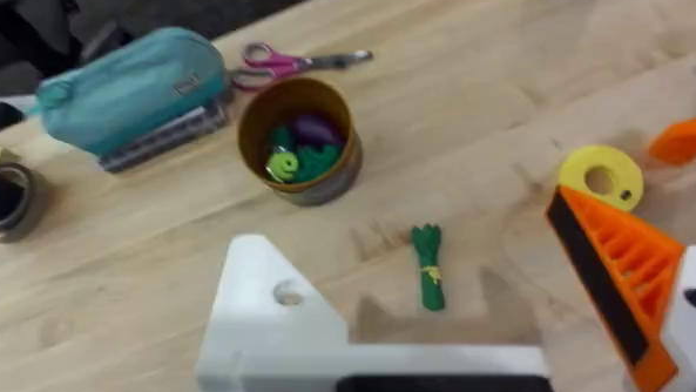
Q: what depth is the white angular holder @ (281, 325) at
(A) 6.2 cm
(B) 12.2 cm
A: (B)
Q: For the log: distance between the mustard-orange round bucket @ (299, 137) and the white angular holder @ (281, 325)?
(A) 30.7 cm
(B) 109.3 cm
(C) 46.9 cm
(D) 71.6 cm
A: (C)
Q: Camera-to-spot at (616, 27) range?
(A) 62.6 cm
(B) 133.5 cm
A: (A)
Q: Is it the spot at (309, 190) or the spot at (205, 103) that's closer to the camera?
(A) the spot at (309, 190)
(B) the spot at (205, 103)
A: (A)
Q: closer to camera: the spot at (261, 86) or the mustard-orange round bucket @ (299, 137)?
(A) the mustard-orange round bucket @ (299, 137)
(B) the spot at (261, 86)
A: (A)
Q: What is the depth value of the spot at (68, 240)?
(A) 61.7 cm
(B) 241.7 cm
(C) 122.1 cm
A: (A)
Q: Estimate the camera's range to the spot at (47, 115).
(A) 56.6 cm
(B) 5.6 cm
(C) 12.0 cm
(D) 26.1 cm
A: (A)
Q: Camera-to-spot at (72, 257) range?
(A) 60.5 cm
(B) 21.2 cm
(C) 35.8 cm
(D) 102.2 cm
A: (A)
